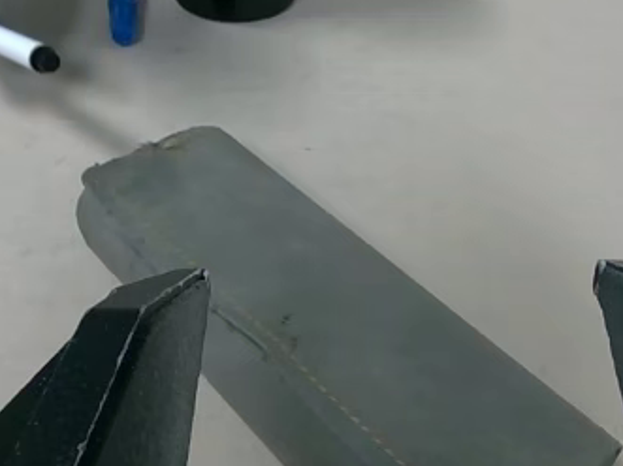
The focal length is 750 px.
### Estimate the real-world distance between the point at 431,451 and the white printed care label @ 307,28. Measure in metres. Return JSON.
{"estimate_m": null}

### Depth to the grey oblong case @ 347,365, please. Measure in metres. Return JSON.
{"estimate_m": 0.171}

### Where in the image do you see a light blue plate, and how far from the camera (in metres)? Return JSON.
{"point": null, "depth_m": null}

